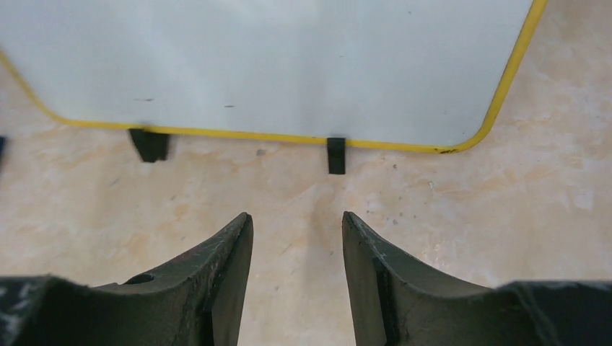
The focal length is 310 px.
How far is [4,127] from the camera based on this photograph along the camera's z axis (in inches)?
12.20

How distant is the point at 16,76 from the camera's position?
0.781ft

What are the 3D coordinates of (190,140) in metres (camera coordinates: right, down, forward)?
(-0.103, -0.030, 0.276)

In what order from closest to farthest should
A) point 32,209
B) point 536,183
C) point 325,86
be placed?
point 325,86
point 536,183
point 32,209

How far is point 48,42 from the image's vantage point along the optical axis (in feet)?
0.691

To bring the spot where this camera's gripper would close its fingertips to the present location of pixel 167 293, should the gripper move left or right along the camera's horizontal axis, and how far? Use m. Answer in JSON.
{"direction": "left", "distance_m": 0.020}

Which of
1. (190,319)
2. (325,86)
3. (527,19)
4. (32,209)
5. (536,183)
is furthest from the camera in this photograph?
(32,209)

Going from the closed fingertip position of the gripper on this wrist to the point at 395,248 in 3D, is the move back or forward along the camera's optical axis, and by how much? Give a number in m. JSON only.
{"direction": "back", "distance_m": 0.051}

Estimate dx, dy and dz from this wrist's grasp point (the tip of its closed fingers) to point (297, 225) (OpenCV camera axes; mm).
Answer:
(-3, 20, 100)

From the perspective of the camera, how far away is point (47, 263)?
278 millimetres

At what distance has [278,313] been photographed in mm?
240

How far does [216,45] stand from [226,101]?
4.0 cm

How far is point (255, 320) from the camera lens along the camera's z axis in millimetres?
241

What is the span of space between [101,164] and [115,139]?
1.04 inches

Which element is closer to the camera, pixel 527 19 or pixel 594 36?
pixel 527 19

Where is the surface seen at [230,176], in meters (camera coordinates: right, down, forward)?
(-0.064, 0.001, 0.265)

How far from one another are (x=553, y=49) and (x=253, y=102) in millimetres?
237

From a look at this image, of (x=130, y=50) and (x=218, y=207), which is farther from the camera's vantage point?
(x=218, y=207)

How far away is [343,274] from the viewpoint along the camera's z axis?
0.779ft

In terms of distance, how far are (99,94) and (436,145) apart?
25.1cm

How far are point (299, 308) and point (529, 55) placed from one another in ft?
0.878

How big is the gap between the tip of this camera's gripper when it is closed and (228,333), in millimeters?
64

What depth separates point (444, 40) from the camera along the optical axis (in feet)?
0.538

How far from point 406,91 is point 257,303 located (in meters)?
0.190

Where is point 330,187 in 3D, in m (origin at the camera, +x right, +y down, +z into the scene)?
(0.020, 0.009, 0.250)

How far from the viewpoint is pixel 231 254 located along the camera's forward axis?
0.315 feet

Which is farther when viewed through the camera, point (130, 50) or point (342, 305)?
point (342, 305)
